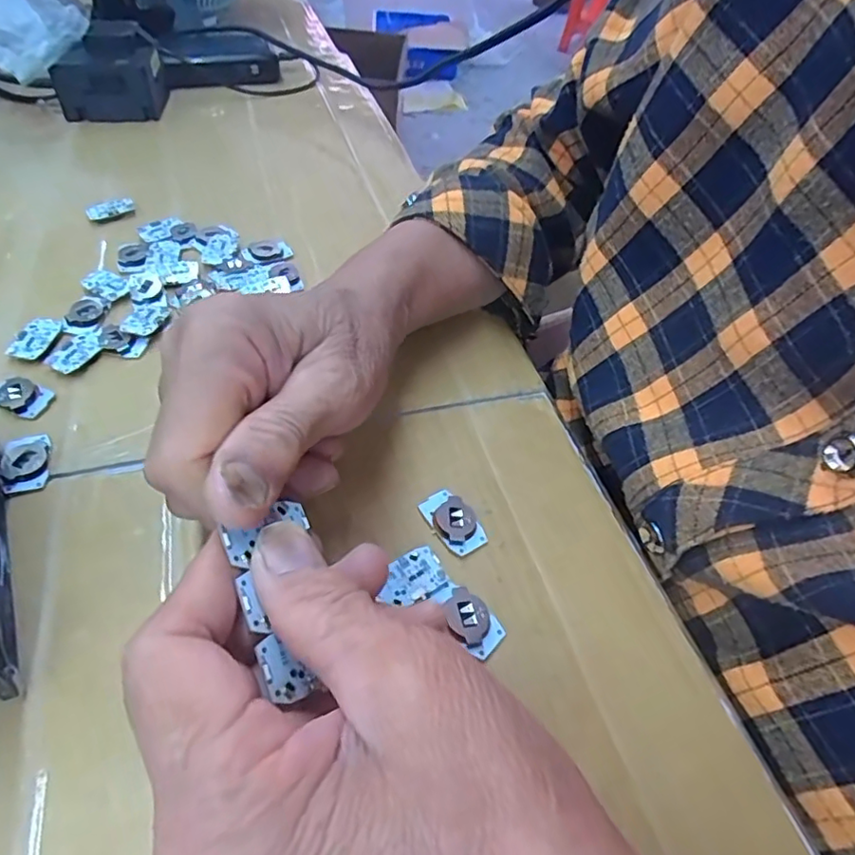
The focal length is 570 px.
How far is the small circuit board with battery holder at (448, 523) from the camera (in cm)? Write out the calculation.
Endpoints: (432, 494), (478, 550)
Physical size ≈ 3.0 cm
Size in pixels = √((478 − 432)² + (550 − 494)²) = 72 px
Distance = focal length × physical size ÷ size in pixels = 570 × 3.0 ÷ 72 = 23.8 cm
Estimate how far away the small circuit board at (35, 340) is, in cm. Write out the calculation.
Endpoints: (15, 360), (57, 319)
Physical size ≈ 3.0 cm
Size in pixels = √((57 − 15)² + (360 − 319)²) = 59 px
Distance = focal length × physical size ÷ size in pixels = 570 × 3.0 ÷ 59 = 29.0 cm
